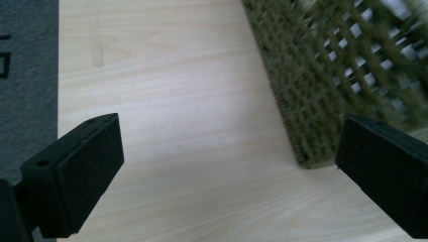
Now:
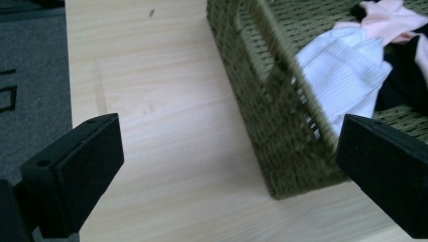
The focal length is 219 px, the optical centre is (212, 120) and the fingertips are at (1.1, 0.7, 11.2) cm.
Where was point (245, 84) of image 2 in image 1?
[277, 23]
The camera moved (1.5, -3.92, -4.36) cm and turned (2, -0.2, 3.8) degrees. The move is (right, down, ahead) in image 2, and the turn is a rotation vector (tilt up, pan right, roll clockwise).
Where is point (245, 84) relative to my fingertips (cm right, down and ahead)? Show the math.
Same point in image 1: (277, 23)
Lens distortion: small
Without the rotation = (277, 23) rotated by (-2, 0.2, -3.8) degrees = (271, 28)
Parallax in y = 28 - 84 = -56 px
Pixels from centre = 28 - 120 = -92 px
Depth = (focal length * move down - pixels from centre * move ahead) / parallax = (219 * (-3.92) - (-92) * (-4.36)) / (-56) = (-858.48 - 401.12) / (-56) = -1259.6 / (-56) = 22.5 cm
Right of the camera = (x - centre x) * depth / focal length = (245 - 212) * 22.5 / 219 = 3.4 cm
Down from the camera = (y - centre y) * depth / focal length = (84 - 120) * 22.5 / 219 = -3.7 cm
Offset = (right, down, depth) - fingertips = (3.4, -3.7, 22.5) - (1.1, 0.7, 11.2) = (2.3, -4.4, 11.3) cm
If I closed now, would that point be between the fingertips? no
